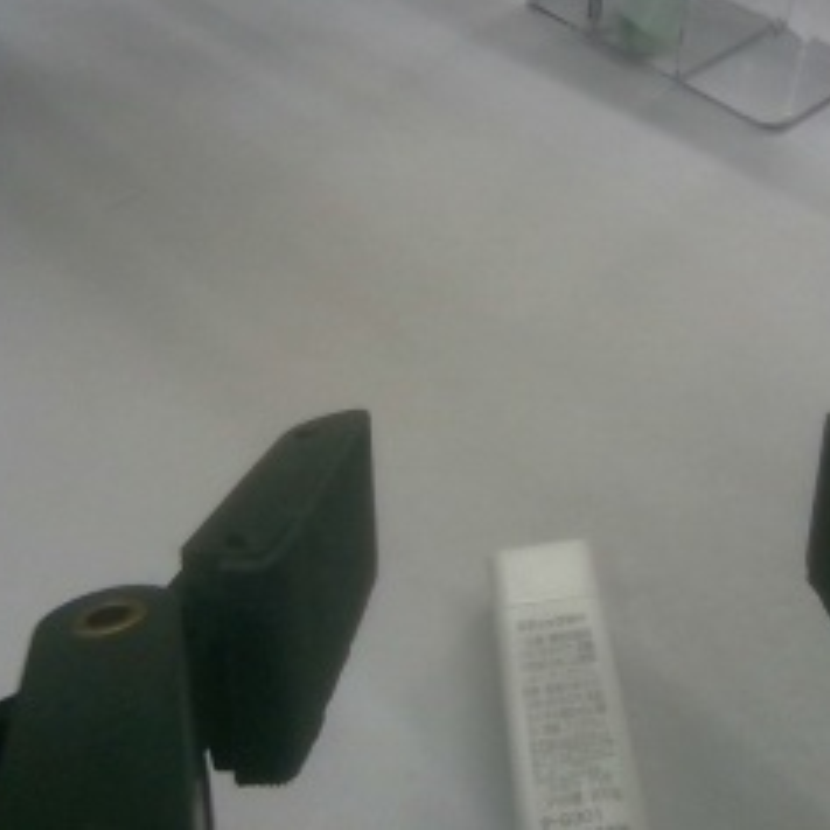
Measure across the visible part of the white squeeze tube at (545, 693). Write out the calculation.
Real size ≈ 1.9 cm
Edges: (505, 699), (619, 683)
Size in the image = √((619 - 505)² + (699 - 683)²) = 115 px
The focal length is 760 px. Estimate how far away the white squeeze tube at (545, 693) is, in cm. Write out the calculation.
Depth = focal length × real size / size in the image = 760 × 1.9 / 115 = 12.6 cm
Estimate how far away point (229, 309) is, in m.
0.209
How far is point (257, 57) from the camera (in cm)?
28.5
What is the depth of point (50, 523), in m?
0.172
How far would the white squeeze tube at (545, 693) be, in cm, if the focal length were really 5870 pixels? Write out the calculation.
Depth = focal length × real size / size in the image = 5870 × 1.9 / 115 = 97.0 cm
